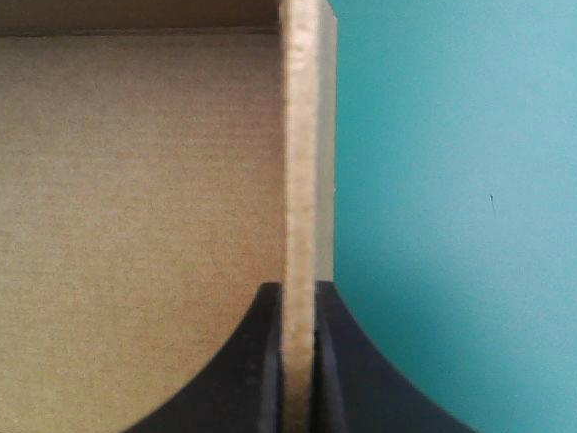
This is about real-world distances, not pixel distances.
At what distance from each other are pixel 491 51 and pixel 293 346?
1.257ft

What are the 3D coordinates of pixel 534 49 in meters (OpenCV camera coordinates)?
(0.192, -0.131, 0.382)

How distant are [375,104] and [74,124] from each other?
1.017ft

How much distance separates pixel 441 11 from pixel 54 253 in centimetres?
38.2

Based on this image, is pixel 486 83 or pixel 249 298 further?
pixel 486 83

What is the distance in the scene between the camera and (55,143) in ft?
0.554

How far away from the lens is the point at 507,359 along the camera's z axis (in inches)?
13.44

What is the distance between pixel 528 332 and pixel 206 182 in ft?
0.894

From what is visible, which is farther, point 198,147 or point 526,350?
point 526,350

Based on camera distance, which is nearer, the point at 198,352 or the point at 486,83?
the point at 198,352

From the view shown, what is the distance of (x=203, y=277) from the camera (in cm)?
17.3

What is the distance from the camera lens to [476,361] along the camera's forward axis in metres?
0.348

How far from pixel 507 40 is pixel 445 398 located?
0.279 metres

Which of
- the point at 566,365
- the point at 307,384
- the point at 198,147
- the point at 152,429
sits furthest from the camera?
the point at 566,365

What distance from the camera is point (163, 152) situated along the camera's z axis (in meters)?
0.166

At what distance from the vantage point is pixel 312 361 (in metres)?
0.091

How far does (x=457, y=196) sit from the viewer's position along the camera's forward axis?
0.381m

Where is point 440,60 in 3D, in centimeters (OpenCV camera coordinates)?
(12.9, -13.3, 41.5)

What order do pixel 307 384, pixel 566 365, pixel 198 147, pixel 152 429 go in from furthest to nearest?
1. pixel 566 365
2. pixel 198 147
3. pixel 307 384
4. pixel 152 429

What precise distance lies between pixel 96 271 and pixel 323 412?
0.119 meters

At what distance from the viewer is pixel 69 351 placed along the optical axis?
17.7cm

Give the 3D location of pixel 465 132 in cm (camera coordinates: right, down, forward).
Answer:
(14.1, -6.7, 39.1)

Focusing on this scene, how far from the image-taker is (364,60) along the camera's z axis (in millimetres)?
449
